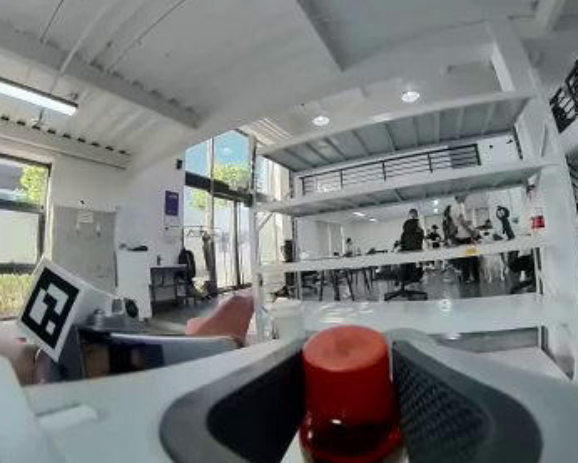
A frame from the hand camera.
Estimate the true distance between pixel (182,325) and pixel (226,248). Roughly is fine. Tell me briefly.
Best guess: 3.1 metres.
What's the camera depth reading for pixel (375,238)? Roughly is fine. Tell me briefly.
Around 7.9 metres.
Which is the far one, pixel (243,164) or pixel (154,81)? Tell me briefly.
Pixel (243,164), by depth.
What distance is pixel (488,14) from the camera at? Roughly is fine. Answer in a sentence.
It's roughly 1.2 metres from the lens.
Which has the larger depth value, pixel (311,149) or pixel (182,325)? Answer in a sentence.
Pixel (182,325) is farther.
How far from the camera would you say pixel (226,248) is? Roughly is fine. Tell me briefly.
Somewhere near 6.4 metres.
